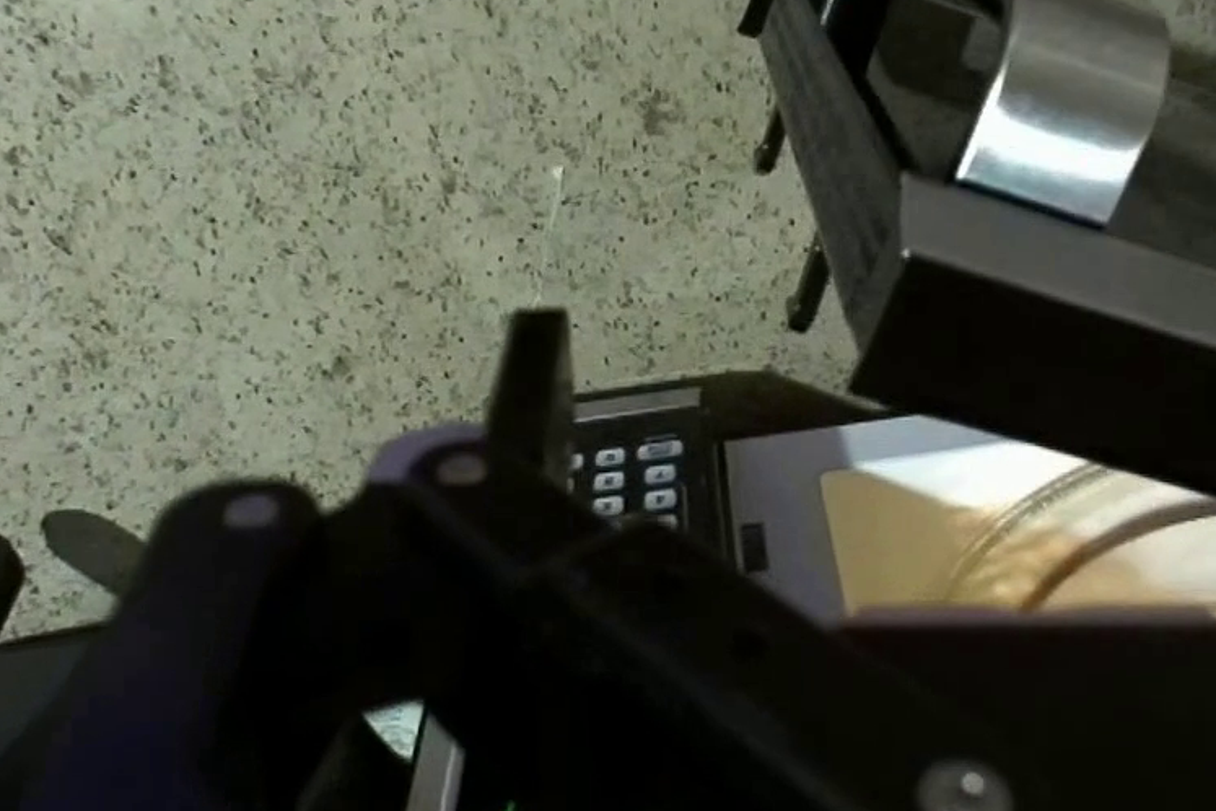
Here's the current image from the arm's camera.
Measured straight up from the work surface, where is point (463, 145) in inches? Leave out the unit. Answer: 0.0
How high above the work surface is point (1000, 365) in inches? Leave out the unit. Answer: 10.9
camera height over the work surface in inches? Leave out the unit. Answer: 17.7
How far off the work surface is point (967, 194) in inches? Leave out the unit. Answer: 10.0
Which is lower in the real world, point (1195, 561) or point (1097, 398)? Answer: point (1195, 561)
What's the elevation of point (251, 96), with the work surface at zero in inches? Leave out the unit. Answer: 0.0
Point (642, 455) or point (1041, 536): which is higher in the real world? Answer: point (642, 455)
